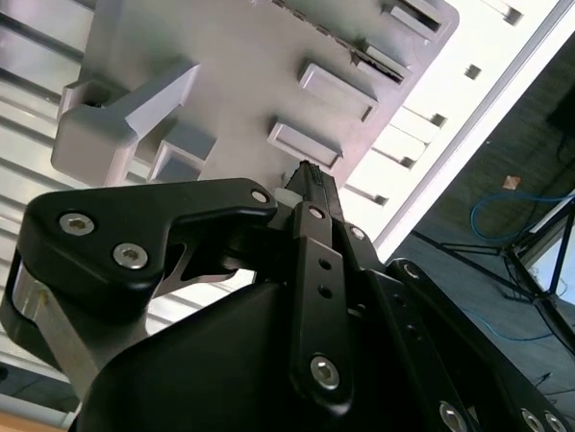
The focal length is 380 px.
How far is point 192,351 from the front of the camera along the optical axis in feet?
0.22

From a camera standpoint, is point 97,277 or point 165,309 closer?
point 97,277

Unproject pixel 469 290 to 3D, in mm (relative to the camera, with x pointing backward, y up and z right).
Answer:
(-1466, -284, 700)

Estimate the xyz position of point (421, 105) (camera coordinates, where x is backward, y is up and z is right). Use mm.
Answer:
(-284, 83, 100)

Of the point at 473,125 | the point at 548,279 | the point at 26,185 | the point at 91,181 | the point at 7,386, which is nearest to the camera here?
the point at 91,181

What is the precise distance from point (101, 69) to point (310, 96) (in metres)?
0.15

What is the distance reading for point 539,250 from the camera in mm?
1217

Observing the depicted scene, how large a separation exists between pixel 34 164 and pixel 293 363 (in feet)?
1.13

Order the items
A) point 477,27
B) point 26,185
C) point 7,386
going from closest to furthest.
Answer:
point 477,27 → point 26,185 → point 7,386

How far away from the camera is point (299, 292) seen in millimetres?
83

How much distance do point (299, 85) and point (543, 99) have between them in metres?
1.11

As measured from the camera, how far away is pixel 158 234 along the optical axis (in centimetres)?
8.4

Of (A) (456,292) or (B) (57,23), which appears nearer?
(B) (57,23)

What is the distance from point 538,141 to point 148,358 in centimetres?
135.0

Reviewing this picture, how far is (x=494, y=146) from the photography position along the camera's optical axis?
1152 millimetres

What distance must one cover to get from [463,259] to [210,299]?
98.8 centimetres

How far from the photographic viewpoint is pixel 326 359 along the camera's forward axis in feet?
0.23

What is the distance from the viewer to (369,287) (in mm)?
101

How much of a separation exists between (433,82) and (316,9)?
9.8 centimetres

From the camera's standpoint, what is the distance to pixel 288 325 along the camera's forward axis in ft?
0.25

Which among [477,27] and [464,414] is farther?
[477,27]

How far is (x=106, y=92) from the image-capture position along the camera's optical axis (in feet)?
0.91

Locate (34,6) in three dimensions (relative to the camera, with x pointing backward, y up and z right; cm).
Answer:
(-25.7, 14.5, -17.6)
